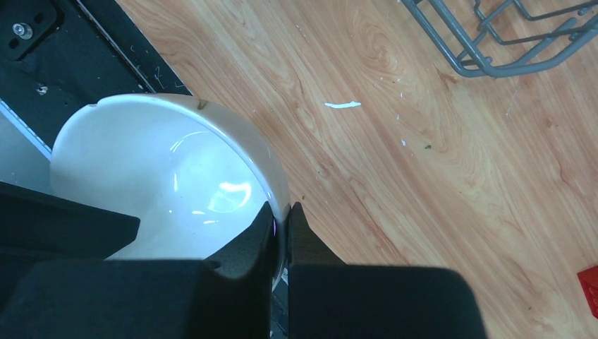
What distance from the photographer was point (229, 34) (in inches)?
10.92

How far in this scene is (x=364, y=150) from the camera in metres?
0.304

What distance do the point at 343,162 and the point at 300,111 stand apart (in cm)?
6.6

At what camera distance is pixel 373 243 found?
0.331 m

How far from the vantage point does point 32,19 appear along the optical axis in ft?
0.887

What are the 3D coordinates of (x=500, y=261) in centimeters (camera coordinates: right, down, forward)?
(22.6, 10.4, 33.4)

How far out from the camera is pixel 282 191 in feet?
0.421

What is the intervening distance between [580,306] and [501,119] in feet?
0.814

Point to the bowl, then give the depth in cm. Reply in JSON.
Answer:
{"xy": [169, 162], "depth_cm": 17.6}

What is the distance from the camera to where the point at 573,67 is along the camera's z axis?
0.279 meters

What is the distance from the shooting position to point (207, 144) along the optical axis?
0.174 meters

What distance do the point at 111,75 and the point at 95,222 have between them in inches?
7.83

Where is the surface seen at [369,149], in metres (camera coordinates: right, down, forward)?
(0.073, -0.018, 0.303)

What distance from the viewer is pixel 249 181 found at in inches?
6.86

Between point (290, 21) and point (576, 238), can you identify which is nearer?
point (290, 21)

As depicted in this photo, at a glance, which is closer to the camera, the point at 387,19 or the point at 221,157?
the point at 221,157

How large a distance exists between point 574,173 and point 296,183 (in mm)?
283

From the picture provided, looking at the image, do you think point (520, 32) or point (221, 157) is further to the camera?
point (520, 32)
